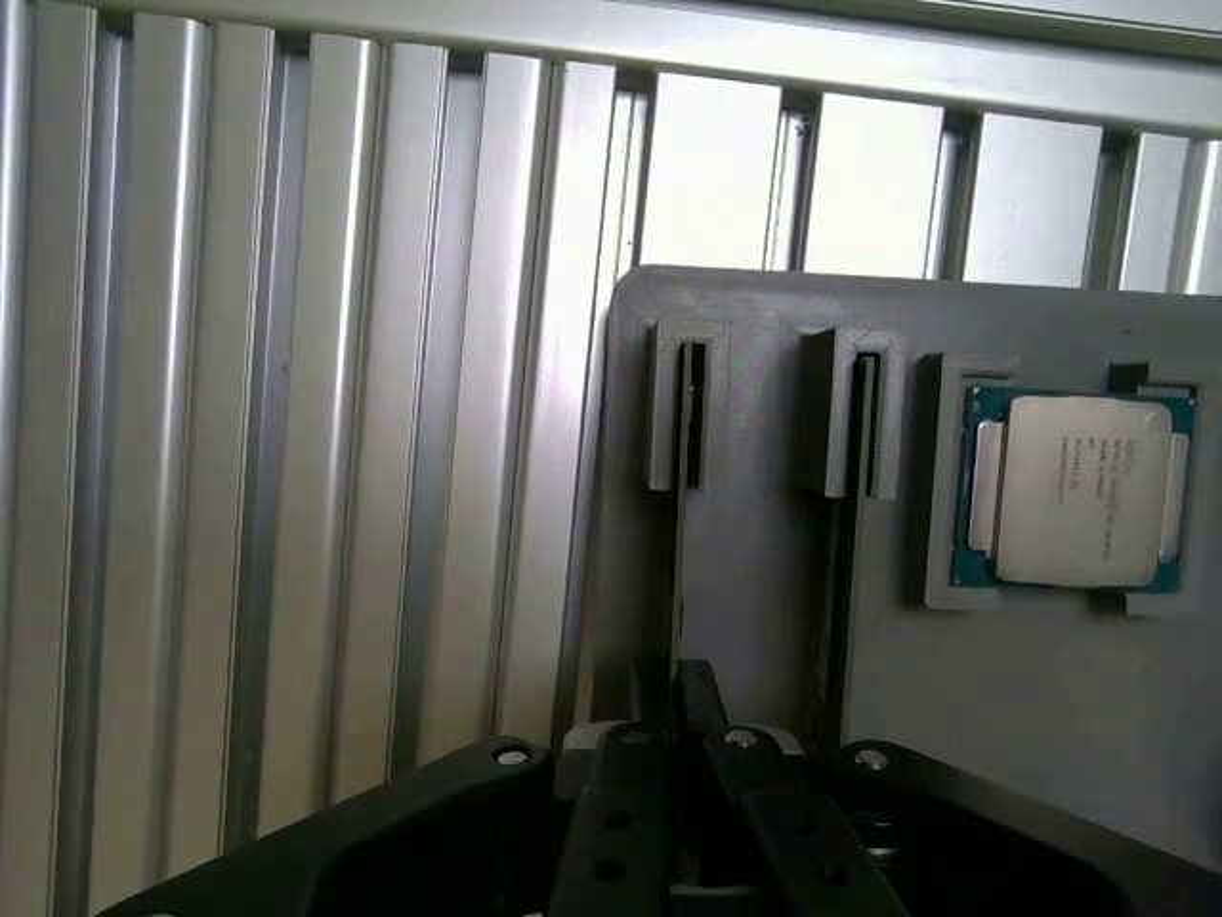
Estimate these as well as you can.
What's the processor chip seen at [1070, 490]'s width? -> 3.8cm
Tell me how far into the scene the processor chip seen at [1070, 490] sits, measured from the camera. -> Depth: 16.4cm.
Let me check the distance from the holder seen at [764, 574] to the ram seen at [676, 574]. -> The distance is about 2.6cm.
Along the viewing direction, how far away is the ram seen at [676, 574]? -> That's 16.2cm.
